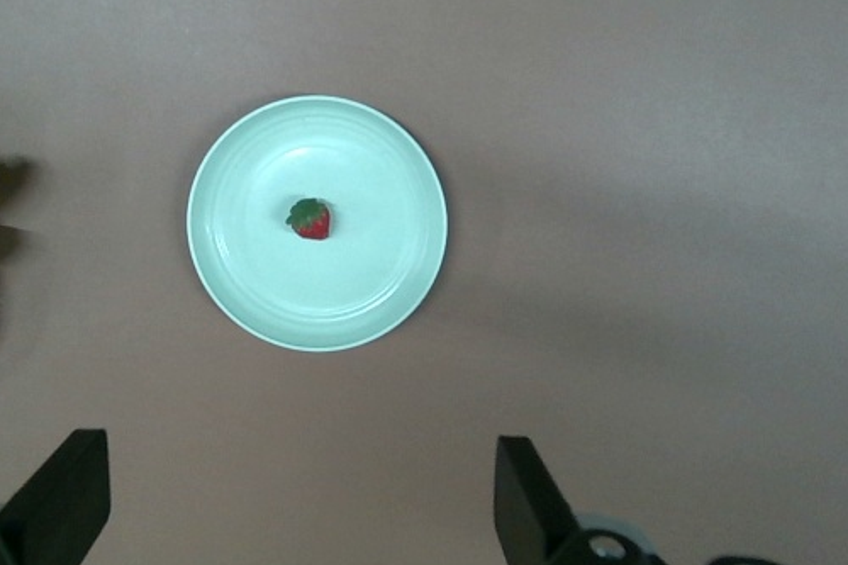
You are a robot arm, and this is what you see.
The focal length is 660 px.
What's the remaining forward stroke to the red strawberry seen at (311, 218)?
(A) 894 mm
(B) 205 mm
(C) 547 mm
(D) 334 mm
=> D
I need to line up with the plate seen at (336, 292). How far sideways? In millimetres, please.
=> Right 3 mm
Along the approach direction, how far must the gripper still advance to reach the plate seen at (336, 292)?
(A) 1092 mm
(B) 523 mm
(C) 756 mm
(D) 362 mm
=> D
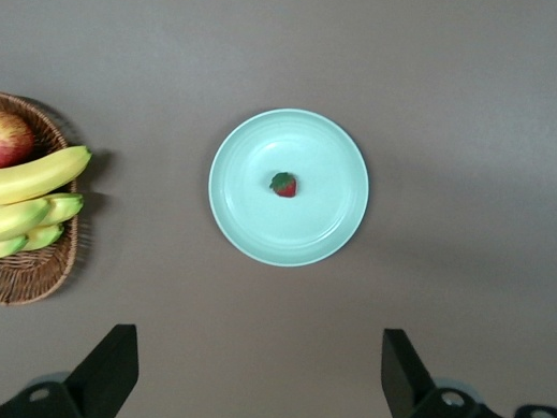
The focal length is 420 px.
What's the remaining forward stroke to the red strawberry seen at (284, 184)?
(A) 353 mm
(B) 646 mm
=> A
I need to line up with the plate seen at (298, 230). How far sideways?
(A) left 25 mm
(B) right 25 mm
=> B
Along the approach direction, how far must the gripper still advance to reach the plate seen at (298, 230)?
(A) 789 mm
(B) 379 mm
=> B
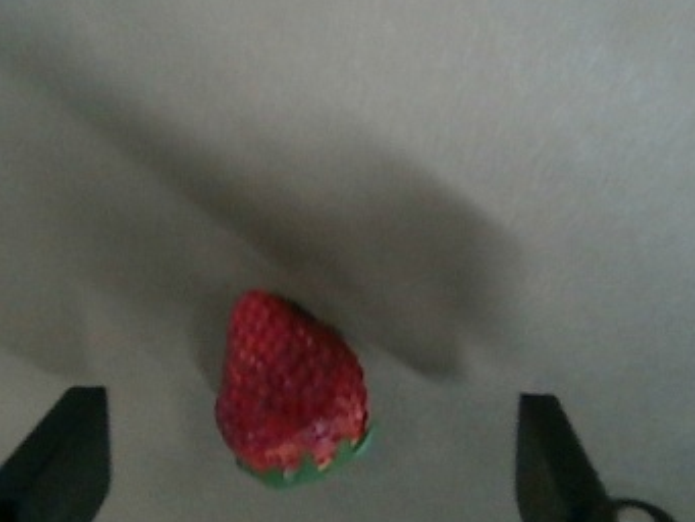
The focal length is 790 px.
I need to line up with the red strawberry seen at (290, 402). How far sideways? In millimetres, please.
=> Left 4 mm
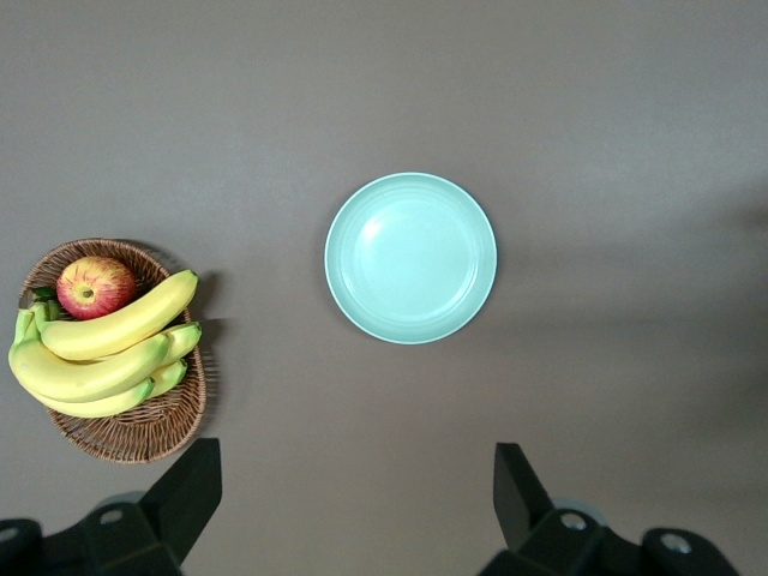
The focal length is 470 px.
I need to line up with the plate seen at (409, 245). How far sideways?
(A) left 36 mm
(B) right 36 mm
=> B
